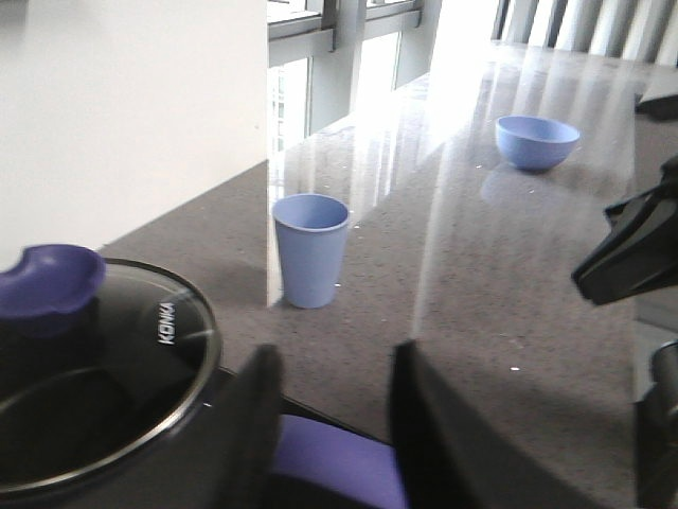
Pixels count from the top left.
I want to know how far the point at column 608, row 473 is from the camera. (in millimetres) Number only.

417

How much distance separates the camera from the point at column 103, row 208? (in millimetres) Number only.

629

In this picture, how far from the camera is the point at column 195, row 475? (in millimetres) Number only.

66

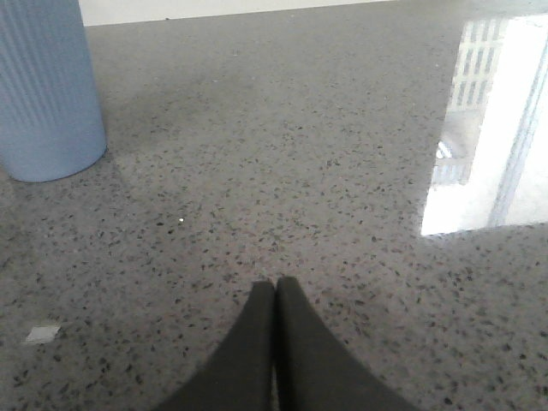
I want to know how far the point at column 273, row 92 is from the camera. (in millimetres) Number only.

321

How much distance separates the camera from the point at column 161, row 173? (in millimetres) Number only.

236

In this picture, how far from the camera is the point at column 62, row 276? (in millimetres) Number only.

175

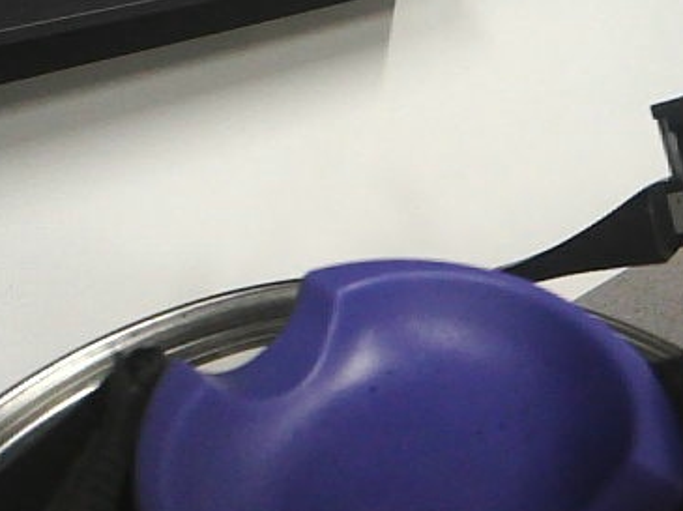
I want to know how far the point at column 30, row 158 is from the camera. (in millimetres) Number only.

466

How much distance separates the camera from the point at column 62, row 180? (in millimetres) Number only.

480

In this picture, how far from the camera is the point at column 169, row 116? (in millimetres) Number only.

504

